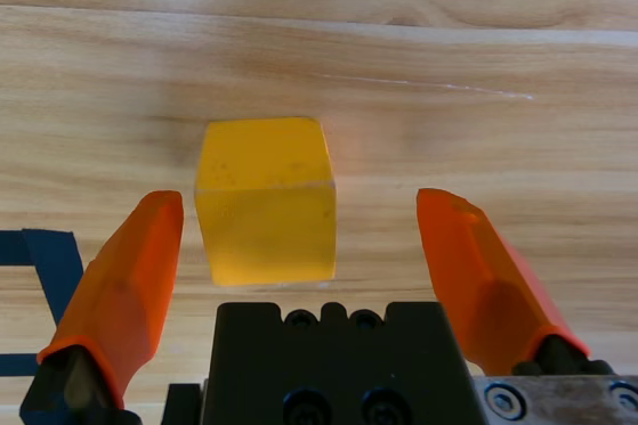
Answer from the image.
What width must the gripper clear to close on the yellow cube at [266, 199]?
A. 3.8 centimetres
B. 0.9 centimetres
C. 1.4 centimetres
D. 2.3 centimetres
A. 3.8 centimetres

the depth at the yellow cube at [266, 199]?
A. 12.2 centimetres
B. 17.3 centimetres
A. 12.2 centimetres

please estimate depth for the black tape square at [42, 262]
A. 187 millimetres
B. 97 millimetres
A. 187 millimetres

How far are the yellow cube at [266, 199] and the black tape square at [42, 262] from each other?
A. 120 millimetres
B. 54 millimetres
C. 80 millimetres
A. 120 millimetres

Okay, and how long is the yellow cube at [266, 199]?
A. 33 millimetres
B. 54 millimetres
B. 54 millimetres

